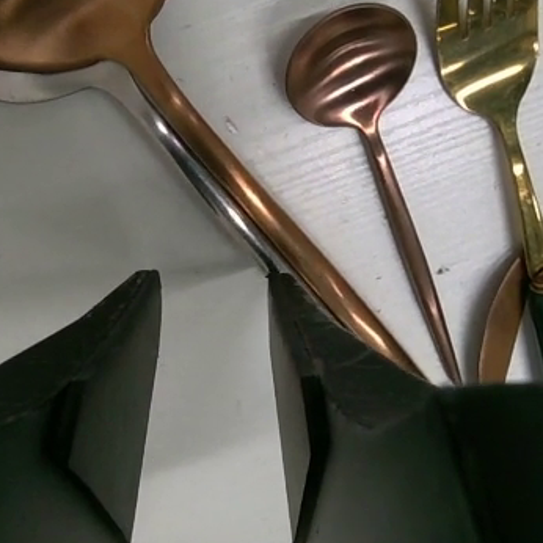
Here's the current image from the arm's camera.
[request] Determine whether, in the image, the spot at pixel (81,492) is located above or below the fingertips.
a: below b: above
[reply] a
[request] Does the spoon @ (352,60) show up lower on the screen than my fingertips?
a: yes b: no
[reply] b
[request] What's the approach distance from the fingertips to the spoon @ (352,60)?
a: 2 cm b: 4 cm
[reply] a
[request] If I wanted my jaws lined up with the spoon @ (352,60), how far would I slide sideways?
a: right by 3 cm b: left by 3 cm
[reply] a
